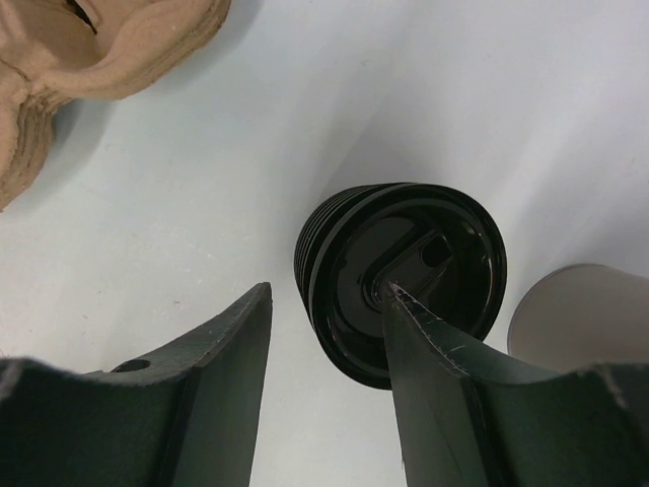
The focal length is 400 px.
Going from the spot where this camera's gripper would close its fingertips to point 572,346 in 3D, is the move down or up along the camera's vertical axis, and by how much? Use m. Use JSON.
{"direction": "down", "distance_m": 0.039}

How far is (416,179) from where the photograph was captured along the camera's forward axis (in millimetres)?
247

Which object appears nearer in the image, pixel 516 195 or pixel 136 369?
pixel 136 369

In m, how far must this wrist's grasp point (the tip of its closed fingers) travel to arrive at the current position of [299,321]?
0.111

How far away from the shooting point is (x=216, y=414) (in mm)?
79

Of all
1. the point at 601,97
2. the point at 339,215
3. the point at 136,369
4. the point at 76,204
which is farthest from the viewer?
the point at 601,97

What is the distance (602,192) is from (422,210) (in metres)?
0.172

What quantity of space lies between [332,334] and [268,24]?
17.6 centimetres

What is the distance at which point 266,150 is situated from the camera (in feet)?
0.771

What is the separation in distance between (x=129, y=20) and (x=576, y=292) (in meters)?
0.274

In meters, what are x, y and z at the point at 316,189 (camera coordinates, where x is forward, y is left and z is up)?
(0.242, 0.007, 0.035)

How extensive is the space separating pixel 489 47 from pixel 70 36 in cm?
22.5

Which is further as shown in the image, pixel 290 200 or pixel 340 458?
pixel 340 458

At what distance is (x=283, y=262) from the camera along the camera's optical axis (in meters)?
0.247

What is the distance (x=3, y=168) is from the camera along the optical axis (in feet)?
0.543

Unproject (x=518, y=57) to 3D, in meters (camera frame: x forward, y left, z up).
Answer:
(0.241, -0.117, 0.116)

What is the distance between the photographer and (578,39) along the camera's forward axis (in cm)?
24.3

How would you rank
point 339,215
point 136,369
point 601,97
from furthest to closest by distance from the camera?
point 601,97 > point 339,215 > point 136,369

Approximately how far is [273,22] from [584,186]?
0.222 m

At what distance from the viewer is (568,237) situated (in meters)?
0.264

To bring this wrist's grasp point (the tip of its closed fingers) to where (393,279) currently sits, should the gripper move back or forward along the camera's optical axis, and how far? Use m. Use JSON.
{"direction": "forward", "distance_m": 0.033}

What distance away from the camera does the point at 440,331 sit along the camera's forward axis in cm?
9.7

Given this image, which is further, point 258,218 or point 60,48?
point 258,218

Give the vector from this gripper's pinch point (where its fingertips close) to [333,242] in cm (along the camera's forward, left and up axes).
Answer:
(0.8, -0.3, 1.8)

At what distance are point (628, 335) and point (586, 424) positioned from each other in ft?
0.664

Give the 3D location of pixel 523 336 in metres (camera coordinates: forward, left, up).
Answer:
(0.257, -0.127, -0.059)

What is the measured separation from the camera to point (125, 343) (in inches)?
9.65
